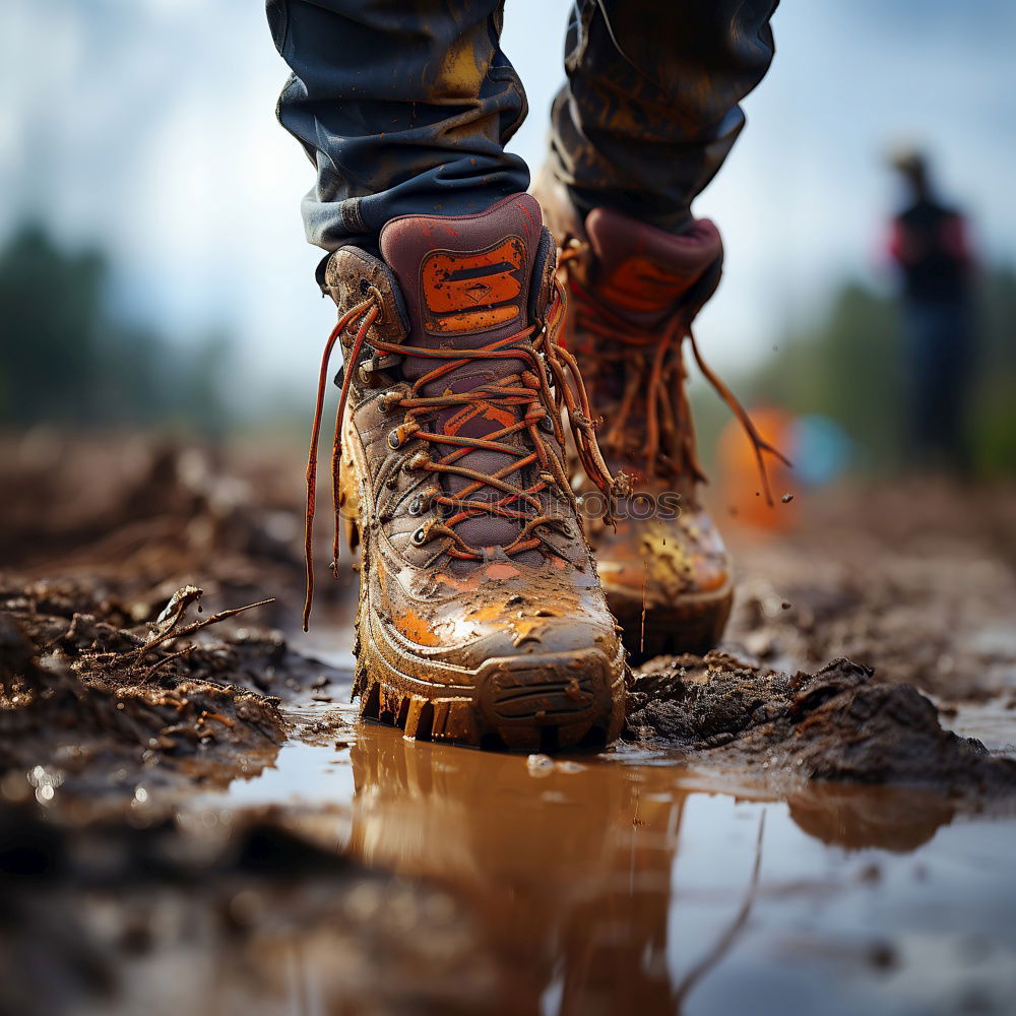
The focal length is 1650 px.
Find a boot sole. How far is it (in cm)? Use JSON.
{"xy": [486, 689], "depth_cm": 66.0}
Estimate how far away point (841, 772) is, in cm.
63.2
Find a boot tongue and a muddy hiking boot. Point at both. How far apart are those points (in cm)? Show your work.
Boot tongue: at (466, 316), depth ≈ 73.2 cm
Muddy hiking boot: at (467, 487), depth ≈ 71.7 cm
Difference in the image plane ≈ 7.6 cm
Depth difference = 73.2 - 71.7 = 1.5 cm
Distance = √(difference in the image plane² + depth difference²) = √(7.6² + 1.5²) = 7.7 cm
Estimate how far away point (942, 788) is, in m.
0.62
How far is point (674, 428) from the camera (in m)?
0.91
